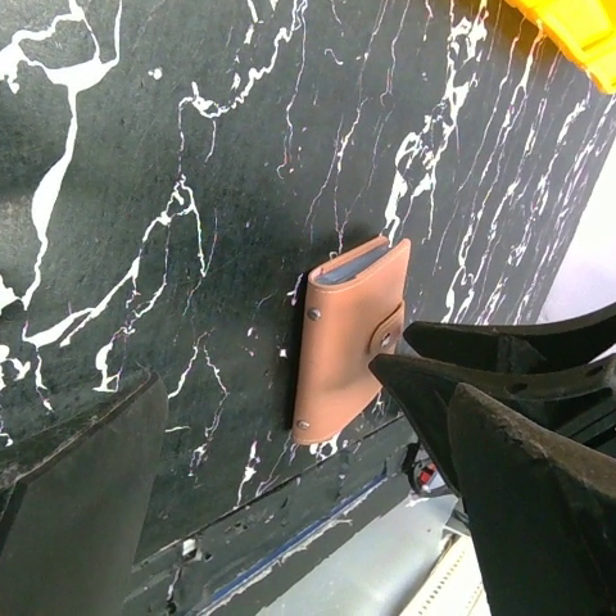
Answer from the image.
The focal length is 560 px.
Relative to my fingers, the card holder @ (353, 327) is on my right.
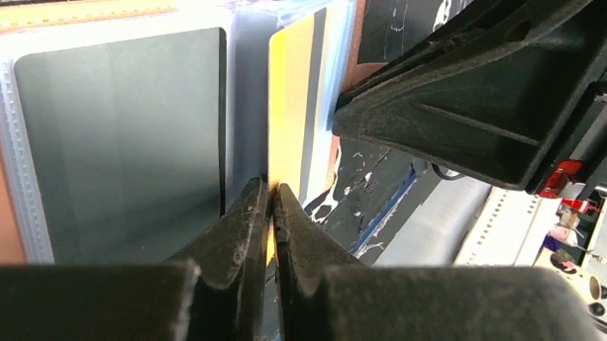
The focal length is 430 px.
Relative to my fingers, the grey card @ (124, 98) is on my left.
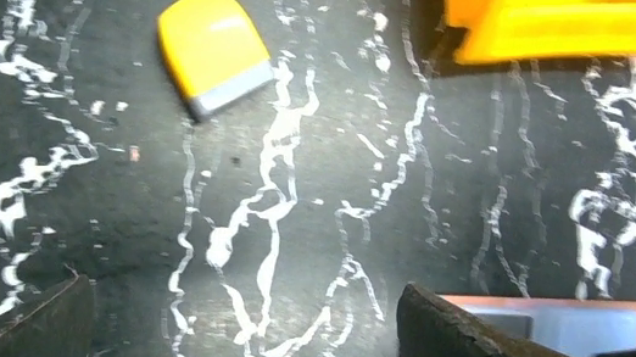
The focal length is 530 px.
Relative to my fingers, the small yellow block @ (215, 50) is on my left.
